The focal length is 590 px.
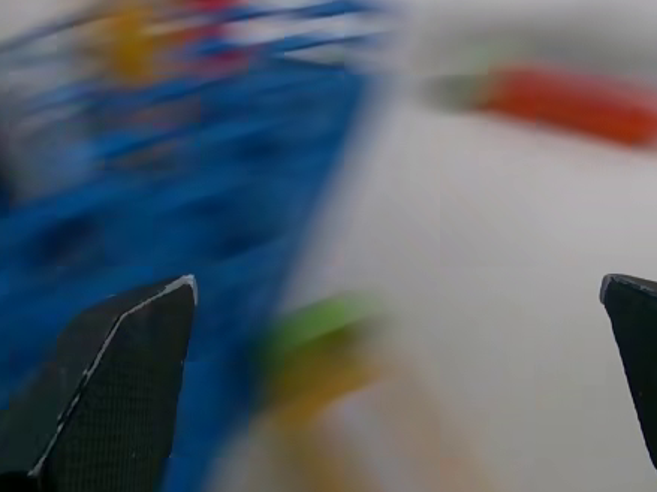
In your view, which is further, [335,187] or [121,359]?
[335,187]

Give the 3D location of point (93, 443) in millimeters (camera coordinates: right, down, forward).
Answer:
(-26, 22, 65)

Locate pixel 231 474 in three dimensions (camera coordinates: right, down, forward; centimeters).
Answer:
(-2.6, 6.2, 16.1)

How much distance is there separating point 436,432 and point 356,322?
4.4 cm

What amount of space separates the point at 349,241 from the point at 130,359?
154 millimetres

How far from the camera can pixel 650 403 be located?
86 millimetres

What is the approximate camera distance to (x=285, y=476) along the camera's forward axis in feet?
0.528

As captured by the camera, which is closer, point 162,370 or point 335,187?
point 162,370

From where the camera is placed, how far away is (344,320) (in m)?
0.196

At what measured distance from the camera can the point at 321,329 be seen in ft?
0.634

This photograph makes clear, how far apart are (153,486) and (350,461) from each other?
3.65 inches

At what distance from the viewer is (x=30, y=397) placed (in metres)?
0.064

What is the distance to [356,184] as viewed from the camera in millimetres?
250

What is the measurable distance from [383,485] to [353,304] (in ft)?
0.203

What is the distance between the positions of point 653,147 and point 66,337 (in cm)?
28.6

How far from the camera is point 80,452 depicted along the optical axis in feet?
0.205

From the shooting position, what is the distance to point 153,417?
0.082 metres

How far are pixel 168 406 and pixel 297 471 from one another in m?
0.084

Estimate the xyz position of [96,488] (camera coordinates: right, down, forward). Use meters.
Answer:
(-0.025, 0.027, 0.066)

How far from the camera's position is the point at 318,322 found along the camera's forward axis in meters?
0.195
